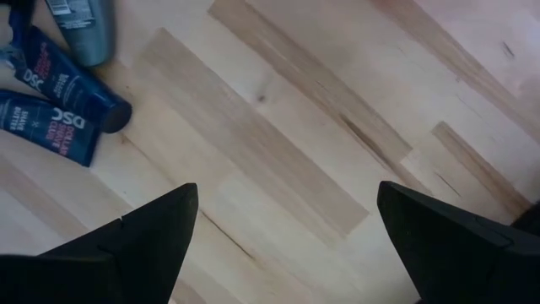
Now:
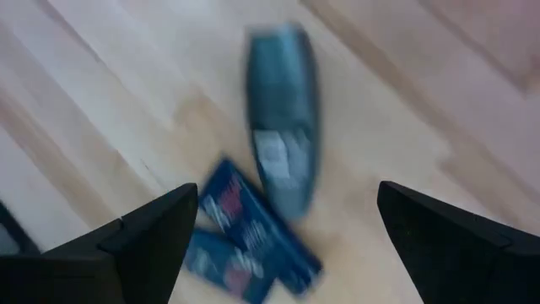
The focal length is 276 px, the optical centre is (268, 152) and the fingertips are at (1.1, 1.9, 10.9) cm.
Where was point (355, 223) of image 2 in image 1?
[156, 73]
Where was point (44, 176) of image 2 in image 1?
out of view
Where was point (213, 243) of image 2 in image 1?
[32, 105]
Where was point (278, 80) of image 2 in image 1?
out of view
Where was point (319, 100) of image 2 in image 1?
out of view
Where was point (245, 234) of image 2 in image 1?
[55, 85]
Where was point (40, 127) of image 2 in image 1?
out of view
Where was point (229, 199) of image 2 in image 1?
[41, 62]
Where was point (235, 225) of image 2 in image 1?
[47, 81]
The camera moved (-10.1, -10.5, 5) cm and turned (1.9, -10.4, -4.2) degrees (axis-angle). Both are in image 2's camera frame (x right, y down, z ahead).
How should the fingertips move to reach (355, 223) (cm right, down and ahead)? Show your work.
In image 1: (156, 73)
Lens distortion: small
With the camera's turn undone = (156, 73) rotated by (-1.9, 10.4, 4.2) degrees = (217, 81)
Shift in y = 81 - 223 = -142 px
Pixels from centre = 81 - 152 = -71 px
Depth = (focal length * move down - pixels from centre * move ahead) / shift = (276 * (-10.5) - (-71) * 5) / (-142) = (-2898 - (-355)) / (-142) = -2543 / (-142) = 17.9 cm
Right of the camera = (x - centre x) * depth / focal length = (355 - 268) * 17.9 / 276 = 5.6 cm
Down from the camera = (y - centre y) * depth / focal length = (223 - 152) * 17.9 / 276 = 4.6 cm
Offset = (right, down, depth) - fingertips = (5.6, 4.6, 17.9) - (1.1, 1.9, 10.9) = (4.5, 2.7, 7.0) cm
Would the fingertips close on that exact spot? no
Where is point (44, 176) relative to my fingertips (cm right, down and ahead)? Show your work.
In image 1: out of view, so can't triangulate
Depth by eye ≈ 25.0 cm
Right of the camera ≈ -20.6 cm
Down from the camera ≈ 2.2 cm
Offset = (right, down, depth) - fingertips = (-20.6, 2.2, 25.0) - (1.1, 1.9, 10.9) = (-21.7, 0.3, 14.1) cm
Would the fingertips close on that exact spot? no
